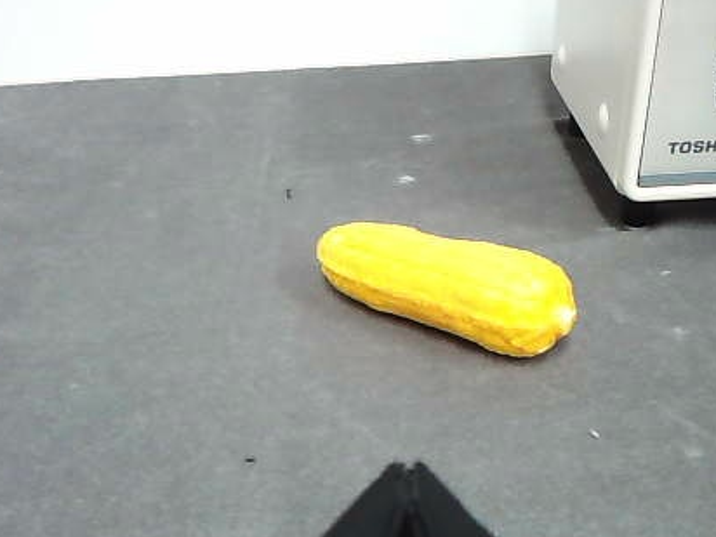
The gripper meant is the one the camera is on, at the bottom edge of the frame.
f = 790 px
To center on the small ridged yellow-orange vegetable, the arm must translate right.
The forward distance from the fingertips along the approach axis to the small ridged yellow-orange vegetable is 206 mm.
